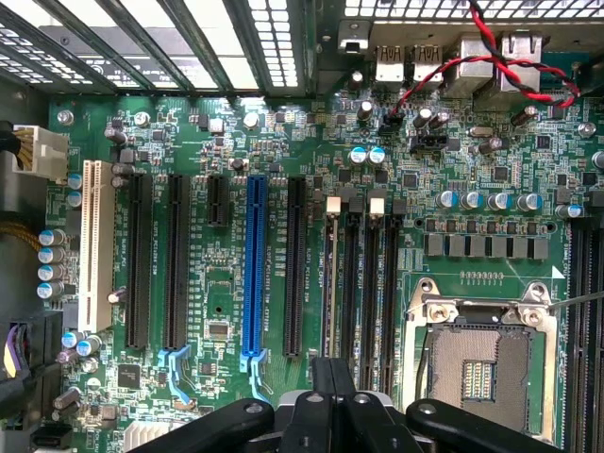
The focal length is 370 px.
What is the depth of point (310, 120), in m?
0.194
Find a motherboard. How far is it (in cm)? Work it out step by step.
Location: (250, 238)
Edges: (40, 272), (589, 264)
Size in pixels = sqrt((589 - 40)^2 + (272 - 264)^2) = 549 px
Real size: about 27.8 cm
Distance from the camera = focal length * real size / size in pixels = 370 * 27.8 / 549 = 18.7 cm
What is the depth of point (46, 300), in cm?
19.8
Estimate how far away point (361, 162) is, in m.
0.185
